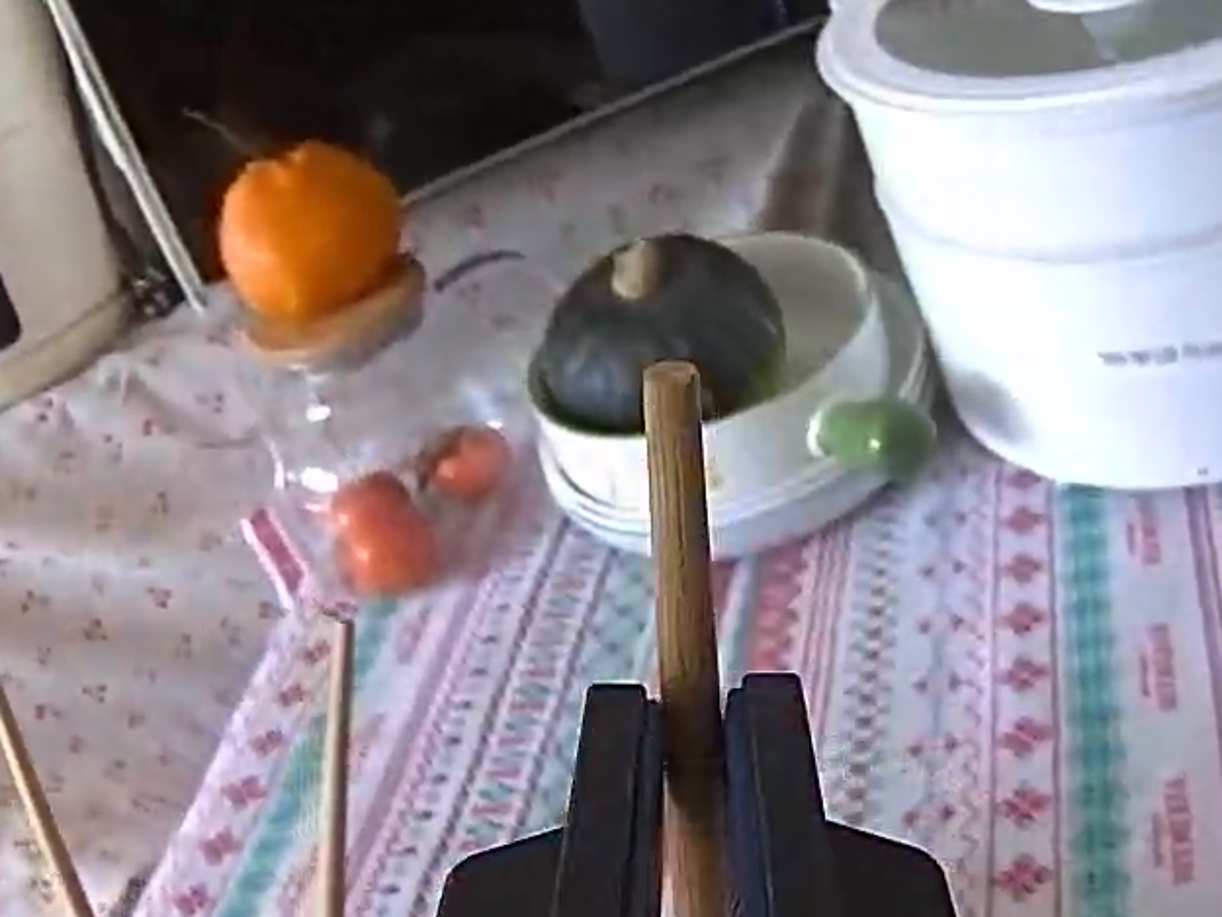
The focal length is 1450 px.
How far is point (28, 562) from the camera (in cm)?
77.2
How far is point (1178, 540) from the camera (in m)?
0.517
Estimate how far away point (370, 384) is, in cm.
62.7
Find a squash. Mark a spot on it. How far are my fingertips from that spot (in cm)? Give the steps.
Where the fingertips would meet: at (705, 725), depth ≈ 12.9 cm
Squash: at (669, 296), depth ≈ 58.5 cm
Forward = object depth - fingertip depth = 58.5 - 12.9 = 45.6 cm
Right of the fingertips ≈ -1.1 cm
Down from the fingertips ≈ -4.9 cm
Total distance = √(forward² + right² + down²) = √(45.6² + (-1.1)² + (-4.9)²) = 45.9 cm
